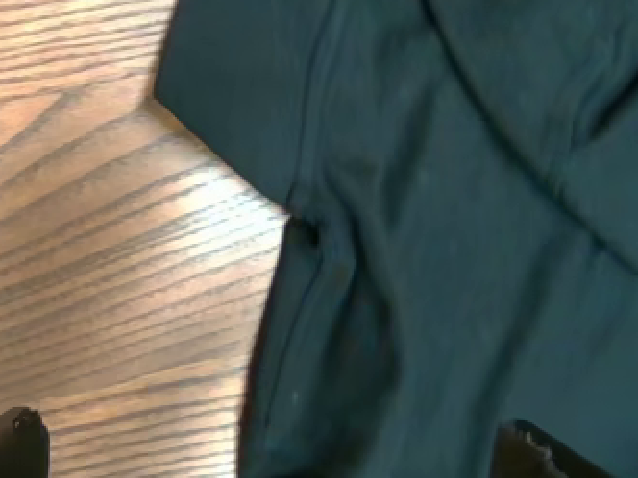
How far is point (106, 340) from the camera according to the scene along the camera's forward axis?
251 millimetres

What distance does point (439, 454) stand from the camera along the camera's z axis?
0.941 feet

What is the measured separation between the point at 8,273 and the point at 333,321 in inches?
5.28

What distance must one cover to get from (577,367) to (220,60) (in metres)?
0.21

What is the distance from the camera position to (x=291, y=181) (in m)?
0.26

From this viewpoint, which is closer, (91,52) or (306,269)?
(91,52)

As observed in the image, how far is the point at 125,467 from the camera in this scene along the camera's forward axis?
25.8 centimetres

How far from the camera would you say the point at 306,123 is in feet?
0.84

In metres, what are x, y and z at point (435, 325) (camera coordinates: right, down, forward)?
(0.051, 0.038, 0.280)

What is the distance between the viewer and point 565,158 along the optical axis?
0.28 m

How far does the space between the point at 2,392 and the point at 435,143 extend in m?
0.21

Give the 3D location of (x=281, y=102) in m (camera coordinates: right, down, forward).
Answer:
(-0.016, -0.056, 0.254)

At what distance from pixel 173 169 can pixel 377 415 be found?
137mm

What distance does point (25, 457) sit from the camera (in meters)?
0.09

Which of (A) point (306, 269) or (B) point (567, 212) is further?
(B) point (567, 212)

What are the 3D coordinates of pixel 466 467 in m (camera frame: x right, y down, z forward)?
(0.066, 0.103, 0.290)

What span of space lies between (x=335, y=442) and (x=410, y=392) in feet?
0.13

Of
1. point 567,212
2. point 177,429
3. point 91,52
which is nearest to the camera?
point 91,52

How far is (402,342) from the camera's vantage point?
0.28 m

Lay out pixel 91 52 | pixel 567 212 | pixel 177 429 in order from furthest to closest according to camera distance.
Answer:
pixel 567 212
pixel 177 429
pixel 91 52

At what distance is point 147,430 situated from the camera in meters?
0.26

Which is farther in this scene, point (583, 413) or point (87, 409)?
point (583, 413)
